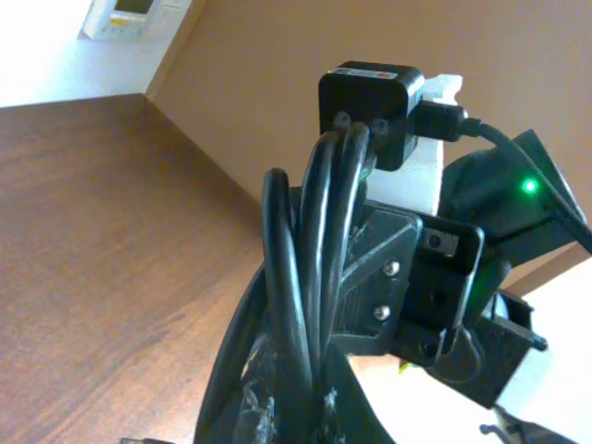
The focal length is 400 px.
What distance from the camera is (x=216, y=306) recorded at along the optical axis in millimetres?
623

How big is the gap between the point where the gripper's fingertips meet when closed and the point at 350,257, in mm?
63

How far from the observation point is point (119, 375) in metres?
0.463

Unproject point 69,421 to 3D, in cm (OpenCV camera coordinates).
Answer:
(-22.6, 19.9, 40.3)

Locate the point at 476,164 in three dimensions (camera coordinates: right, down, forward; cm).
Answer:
(10.9, -3.5, 23.7)

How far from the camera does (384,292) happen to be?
0.568 ft

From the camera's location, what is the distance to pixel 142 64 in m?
0.831

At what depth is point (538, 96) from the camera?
2.103 ft

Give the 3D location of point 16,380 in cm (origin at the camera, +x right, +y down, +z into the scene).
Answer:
(-27.6, 15.7, 40.0)

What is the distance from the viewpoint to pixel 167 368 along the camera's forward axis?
504mm

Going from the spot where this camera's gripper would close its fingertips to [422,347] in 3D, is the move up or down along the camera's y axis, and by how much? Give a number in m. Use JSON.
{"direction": "down", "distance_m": 0.025}

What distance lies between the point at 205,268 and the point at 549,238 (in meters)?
0.534

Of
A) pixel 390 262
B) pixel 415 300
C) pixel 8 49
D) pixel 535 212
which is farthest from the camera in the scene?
pixel 8 49

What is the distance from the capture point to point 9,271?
46.8 centimetres

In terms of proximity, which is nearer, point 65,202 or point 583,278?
point 65,202

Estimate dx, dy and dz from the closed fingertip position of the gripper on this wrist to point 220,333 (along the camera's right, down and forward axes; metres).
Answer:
(-0.113, 0.130, 0.497)

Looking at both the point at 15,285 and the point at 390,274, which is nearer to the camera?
the point at 390,274

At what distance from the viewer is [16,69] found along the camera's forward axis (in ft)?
1.962

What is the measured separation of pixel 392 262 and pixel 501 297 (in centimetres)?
14.8

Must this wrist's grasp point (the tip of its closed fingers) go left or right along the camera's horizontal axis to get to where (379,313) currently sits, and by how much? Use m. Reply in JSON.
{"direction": "right", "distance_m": 0.035}

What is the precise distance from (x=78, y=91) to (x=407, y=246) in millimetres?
763

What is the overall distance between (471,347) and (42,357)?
0.426 metres

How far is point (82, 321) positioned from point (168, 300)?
121mm

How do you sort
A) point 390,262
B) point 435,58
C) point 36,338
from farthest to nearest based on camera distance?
point 435,58, point 36,338, point 390,262

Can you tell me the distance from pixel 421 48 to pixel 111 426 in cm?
70.8

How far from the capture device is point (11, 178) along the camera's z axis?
1.822ft

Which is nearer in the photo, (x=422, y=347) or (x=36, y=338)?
(x=422, y=347)
